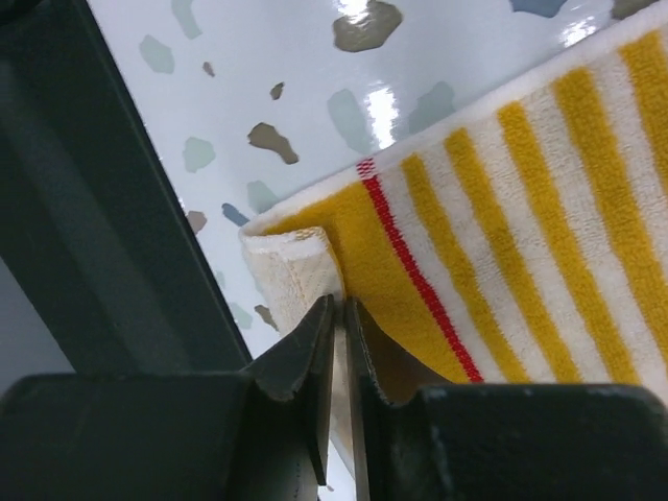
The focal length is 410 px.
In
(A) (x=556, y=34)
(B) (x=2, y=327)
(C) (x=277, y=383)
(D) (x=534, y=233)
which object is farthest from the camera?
(B) (x=2, y=327)

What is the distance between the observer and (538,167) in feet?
0.40

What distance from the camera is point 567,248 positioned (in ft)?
0.42

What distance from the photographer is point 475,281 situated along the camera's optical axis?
0.14 m

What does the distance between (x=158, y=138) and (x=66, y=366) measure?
15.4 centimetres

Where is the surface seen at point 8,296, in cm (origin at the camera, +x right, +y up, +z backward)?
(-17.8, -2.1, -21.6)

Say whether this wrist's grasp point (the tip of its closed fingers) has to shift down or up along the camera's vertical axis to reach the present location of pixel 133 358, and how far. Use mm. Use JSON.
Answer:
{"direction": "down", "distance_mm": 34}

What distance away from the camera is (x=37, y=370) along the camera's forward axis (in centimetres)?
24.0

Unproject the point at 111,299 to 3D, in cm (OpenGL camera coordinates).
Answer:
(-11.0, -2.0, -19.4)

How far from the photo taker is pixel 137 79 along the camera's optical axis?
0.15 metres

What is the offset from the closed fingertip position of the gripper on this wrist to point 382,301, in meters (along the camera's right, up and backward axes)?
(0.016, 0.002, -0.002)

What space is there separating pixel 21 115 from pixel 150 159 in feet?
0.20

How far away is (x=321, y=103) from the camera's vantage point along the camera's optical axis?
131 millimetres

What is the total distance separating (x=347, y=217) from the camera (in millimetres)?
143

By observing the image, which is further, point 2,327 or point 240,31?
point 2,327

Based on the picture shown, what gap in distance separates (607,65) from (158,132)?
0.479 ft

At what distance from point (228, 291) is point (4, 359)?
17.6 centimetres

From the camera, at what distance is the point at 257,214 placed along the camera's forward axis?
156mm

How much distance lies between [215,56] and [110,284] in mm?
117

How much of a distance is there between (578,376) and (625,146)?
80mm

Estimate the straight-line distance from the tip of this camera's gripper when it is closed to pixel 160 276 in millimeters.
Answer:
85

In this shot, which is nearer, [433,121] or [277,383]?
[277,383]

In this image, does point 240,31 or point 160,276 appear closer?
point 240,31

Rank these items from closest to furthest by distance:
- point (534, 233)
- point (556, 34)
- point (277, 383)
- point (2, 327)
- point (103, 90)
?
point (277, 383) < point (556, 34) < point (534, 233) < point (103, 90) < point (2, 327)

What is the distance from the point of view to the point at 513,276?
0.446ft

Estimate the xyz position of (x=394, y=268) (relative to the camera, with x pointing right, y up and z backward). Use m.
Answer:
(0.018, -0.004, -0.146)

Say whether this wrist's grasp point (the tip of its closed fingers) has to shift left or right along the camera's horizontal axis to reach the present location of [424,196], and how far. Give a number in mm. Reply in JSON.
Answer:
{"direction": "right", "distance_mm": 28}
